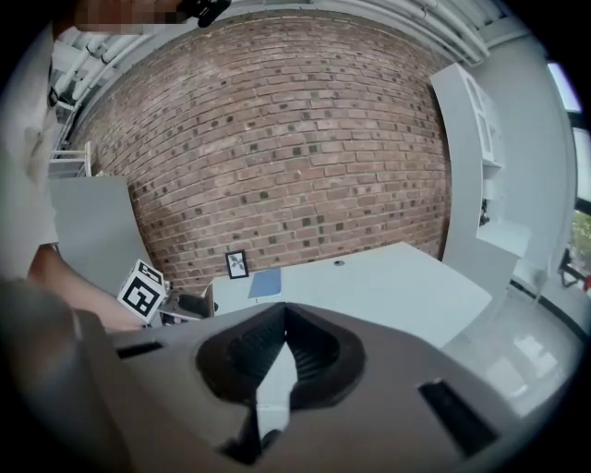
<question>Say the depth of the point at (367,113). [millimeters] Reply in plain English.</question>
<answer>The depth of the point at (367,113) is 554mm.</answer>
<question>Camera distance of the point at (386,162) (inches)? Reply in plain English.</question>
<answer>From the viewpoint of this photo, the point at (386,162) is 25.3in away.</answer>
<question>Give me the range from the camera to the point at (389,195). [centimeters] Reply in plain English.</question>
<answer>The distance from the camera to the point at (389,195) is 70.2cm.</answer>
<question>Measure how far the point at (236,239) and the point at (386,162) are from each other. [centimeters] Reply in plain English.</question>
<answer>The real-world distance between the point at (236,239) and the point at (386,162) is approximately 93.4cm.</answer>
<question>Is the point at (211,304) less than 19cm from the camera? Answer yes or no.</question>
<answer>no</answer>
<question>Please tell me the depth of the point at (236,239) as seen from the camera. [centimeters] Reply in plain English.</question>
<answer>Relative to the camera, the point at (236,239) sits at a depth of 71.8cm.</answer>
